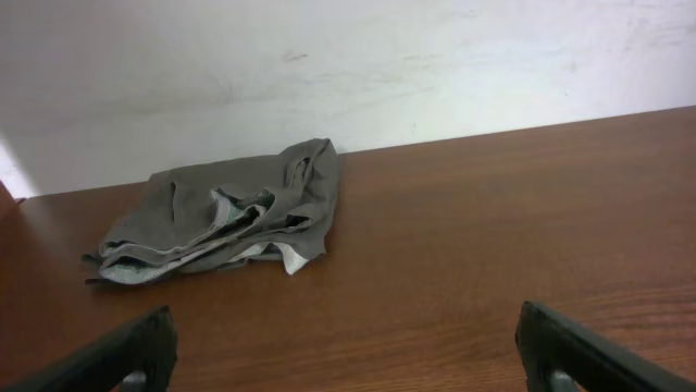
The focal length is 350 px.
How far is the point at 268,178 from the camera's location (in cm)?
50.0

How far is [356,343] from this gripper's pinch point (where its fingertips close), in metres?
0.216

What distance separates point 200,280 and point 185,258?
0.110 ft

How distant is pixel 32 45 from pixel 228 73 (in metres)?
0.280

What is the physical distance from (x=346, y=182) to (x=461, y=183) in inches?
6.58

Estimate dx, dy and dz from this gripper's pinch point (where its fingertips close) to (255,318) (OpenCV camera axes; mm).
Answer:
(-87, 80, 233)

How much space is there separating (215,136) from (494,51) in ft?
1.565

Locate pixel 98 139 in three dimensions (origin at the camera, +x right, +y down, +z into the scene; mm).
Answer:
(-420, -95, 585)

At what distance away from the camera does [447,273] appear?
34.8cm

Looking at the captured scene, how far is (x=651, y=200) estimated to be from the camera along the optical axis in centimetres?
40.9

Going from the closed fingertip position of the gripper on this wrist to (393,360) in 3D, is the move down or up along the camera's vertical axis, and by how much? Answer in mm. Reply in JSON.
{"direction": "down", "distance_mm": 95}

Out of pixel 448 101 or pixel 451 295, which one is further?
pixel 448 101

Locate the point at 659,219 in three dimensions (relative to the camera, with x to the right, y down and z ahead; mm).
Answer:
(337, 25, 379)

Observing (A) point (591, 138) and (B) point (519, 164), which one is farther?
(A) point (591, 138)

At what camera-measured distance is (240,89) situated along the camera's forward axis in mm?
563

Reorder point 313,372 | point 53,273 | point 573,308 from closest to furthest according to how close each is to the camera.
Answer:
point 313,372, point 573,308, point 53,273

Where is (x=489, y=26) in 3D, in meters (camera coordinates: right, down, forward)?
(0.218, -0.263, 0.543)

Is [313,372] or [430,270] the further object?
[430,270]

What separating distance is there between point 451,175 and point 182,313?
1.263 ft

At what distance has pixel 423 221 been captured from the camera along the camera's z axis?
42.8cm

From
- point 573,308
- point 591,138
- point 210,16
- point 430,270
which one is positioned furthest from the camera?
point 591,138

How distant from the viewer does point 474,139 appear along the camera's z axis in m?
0.610

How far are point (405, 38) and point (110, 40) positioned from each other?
44.1 centimetres

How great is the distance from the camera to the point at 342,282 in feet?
1.163

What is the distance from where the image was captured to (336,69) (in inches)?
21.92

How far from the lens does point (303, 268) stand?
38.0 cm

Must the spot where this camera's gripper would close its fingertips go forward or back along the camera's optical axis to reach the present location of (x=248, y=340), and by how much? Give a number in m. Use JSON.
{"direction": "forward", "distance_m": 0.212}
